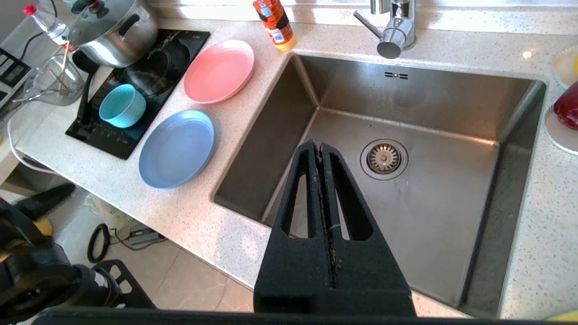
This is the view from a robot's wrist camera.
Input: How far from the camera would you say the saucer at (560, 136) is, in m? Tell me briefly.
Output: The camera is separated from the saucer at (560, 136) by 0.410 metres.
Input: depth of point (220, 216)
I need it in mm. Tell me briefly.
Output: Relative to the camera, point (220, 216) sits at a depth of 557 millimetres.
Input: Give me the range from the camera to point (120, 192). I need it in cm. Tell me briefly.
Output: Point (120, 192) lies at roughly 67.7 centimetres from the camera.
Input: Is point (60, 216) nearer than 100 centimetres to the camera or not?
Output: no
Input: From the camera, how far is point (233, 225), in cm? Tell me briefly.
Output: Seen from the camera, point (233, 225) lies at a depth of 53.9 centimetres.
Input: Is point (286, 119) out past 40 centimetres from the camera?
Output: yes
